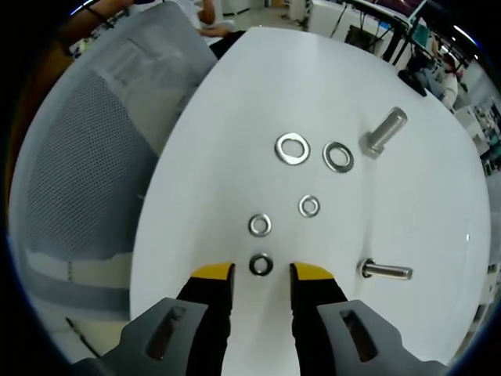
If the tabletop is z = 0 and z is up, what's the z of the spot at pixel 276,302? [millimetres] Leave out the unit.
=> 0
